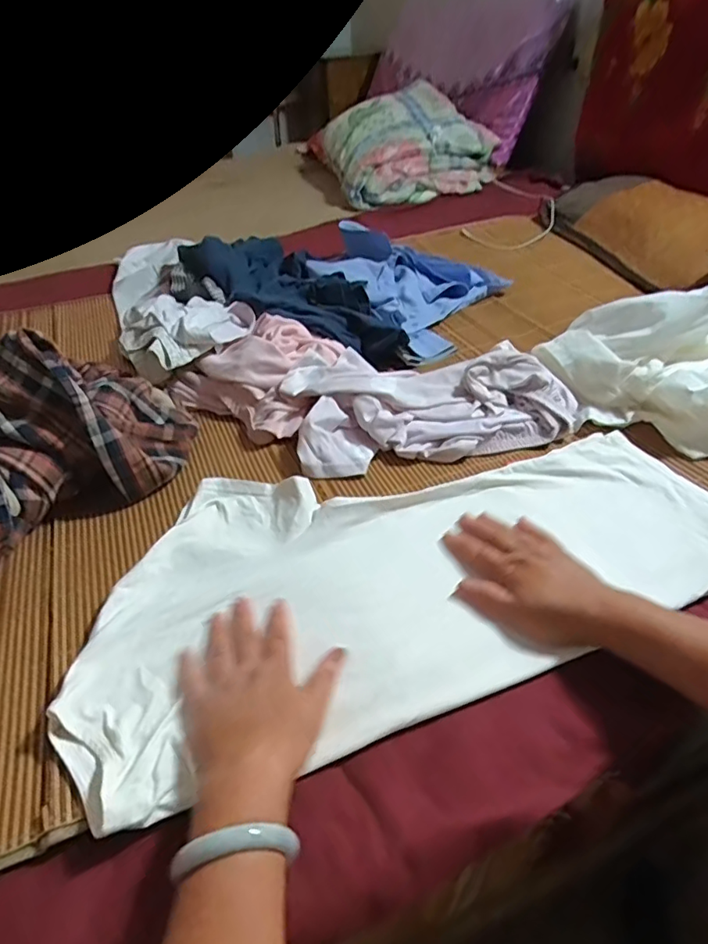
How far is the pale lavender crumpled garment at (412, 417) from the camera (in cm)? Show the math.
Endpoints: (297, 439), (576, 400)
True span ≈ 38.3 cm
Apparent span = √((576 − 297)² + (439 − 400)²) = 282 px
Focal length ≈ 540 px
Depth = focal length × true span / apparent span = 540 × 38.3 / 282 = 73.3 cm
